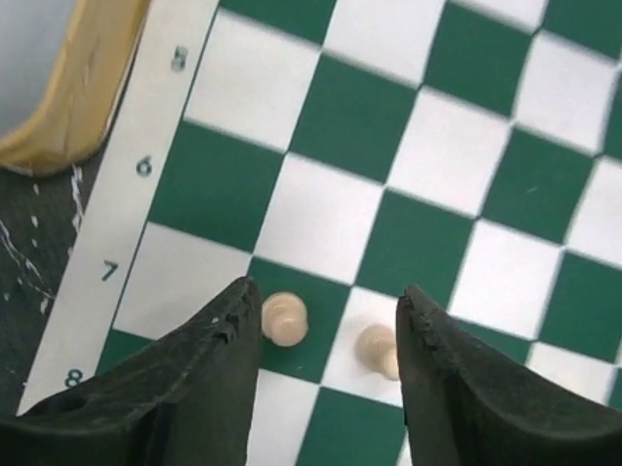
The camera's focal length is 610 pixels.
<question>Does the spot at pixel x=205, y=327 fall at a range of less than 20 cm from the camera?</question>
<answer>yes</answer>
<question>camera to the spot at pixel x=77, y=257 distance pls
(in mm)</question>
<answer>roughly 202 mm</answer>
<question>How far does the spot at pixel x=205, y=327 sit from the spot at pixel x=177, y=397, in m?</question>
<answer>roughly 0.032 m</answer>
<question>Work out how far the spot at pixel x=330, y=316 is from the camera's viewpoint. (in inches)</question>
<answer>roughly 8.5 in</answer>
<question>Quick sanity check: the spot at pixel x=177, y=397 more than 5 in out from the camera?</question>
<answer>no</answer>
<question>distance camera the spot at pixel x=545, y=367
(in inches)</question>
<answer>roughly 8.9 in</answer>
